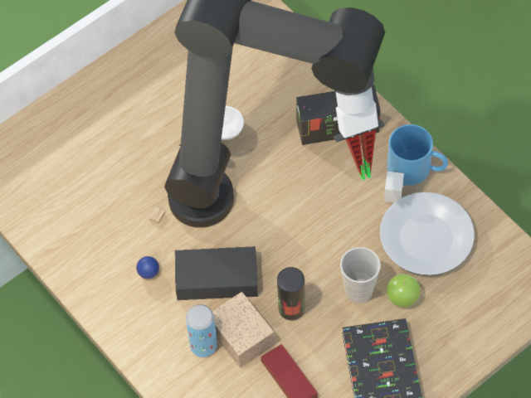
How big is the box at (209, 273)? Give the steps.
Real size ≈ 16.0 cm
Edge pixels: (175, 275), (256, 271)
Size in pixels = √((256 − 175)² + (275 − 271)²) = 81 px
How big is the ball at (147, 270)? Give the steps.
Real size ≈ 4.4 cm
Edge pixels: (147, 256), (147, 279)
Size in pixels = 279 − 256 = 23 px
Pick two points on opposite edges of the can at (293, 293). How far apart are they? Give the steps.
Real size ≈ 5.1 cm
Edge pixels: (278, 293), (304, 293)
Size in pixels = 304 − 278 = 26 px
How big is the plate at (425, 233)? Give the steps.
Real size ≈ 18.6 cm
Edge pixels: (380, 233), (473, 233)
Size in pixels = 473 − 380 = 93 px
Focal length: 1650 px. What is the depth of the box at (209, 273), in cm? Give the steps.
Depth = focal length × real size / size in pixels = 1650 × 16.0 / 81 = 325.9 cm
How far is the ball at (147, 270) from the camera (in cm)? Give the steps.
Depth = focal length × real size / size in pixels = 1650 × 4.4 / 23 = 315.7 cm
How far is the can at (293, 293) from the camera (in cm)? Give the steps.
Depth = focal length × real size / size in pixels = 1650 × 5.1 / 26 = 323.7 cm
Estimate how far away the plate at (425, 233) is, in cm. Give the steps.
Depth = focal length × real size / size in pixels = 1650 × 18.6 / 93 = 330.0 cm
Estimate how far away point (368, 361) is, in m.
3.180
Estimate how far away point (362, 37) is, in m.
2.872
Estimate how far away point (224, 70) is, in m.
2.912
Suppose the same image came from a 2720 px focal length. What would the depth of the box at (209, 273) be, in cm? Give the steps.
Depth = focal length × real size / size in pixels = 2720 × 16.0 / 81 = 537.3 cm
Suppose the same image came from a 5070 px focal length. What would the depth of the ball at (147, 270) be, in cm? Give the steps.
Depth = focal length × real size / size in pixels = 5070 × 4.4 / 23 = 969.9 cm
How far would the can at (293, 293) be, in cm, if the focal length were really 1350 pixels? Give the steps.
Depth = focal length × real size / size in pixels = 1350 × 5.1 / 26 = 264.8 cm
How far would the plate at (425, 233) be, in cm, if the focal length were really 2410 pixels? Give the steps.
Depth = focal length × real size / size in pixels = 2410 × 18.6 / 93 = 482.0 cm
